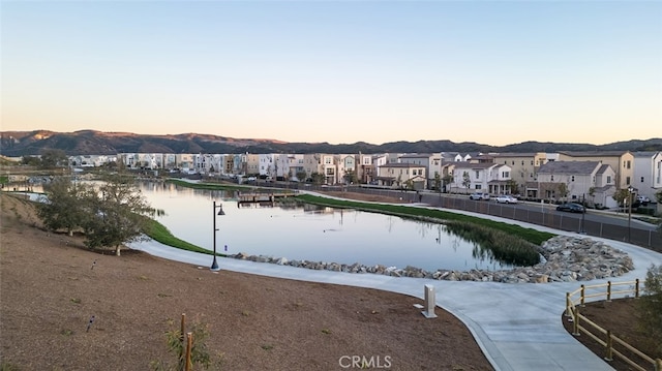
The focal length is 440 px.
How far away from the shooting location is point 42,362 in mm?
7496

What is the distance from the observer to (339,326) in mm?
11797

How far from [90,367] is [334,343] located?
5100 mm

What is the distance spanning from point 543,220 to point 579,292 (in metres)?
20.2

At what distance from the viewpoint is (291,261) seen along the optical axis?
2145 cm

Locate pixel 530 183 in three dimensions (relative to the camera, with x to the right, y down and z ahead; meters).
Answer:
(23.95, -0.25, 53.09)

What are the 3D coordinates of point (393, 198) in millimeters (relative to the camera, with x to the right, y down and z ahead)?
(7812, 1679, 55094)

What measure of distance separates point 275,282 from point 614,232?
75.0 ft

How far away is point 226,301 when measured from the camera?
13.0 meters

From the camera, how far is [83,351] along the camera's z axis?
810cm

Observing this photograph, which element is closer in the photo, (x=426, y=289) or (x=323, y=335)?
(x=323, y=335)

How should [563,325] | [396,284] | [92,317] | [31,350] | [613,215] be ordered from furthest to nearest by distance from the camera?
[613,215] → [396,284] → [563,325] → [92,317] → [31,350]

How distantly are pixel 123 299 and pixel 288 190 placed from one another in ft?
194

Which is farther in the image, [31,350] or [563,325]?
[563,325]

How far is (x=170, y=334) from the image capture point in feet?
18.6

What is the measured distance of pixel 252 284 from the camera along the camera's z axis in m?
15.8

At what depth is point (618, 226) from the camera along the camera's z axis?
2808 centimetres

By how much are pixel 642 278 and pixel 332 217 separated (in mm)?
29578

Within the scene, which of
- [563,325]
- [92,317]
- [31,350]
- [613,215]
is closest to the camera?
[31,350]

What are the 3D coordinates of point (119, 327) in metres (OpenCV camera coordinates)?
(-4.62, 3.10, 9.65)

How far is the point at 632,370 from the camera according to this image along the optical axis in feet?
30.8

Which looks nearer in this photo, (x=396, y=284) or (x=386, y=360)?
(x=386, y=360)

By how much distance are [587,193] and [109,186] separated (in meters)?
45.2
